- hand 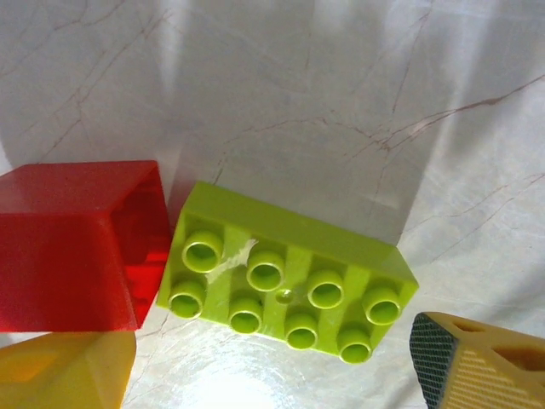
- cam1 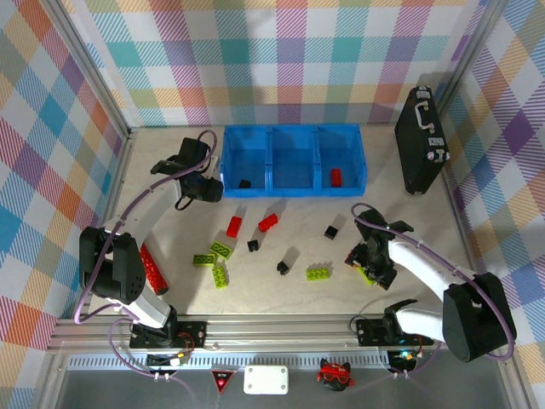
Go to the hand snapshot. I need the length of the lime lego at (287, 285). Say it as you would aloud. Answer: six centimetres
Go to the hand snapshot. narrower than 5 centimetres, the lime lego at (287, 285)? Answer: yes
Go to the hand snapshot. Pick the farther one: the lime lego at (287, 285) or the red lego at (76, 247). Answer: the lime lego
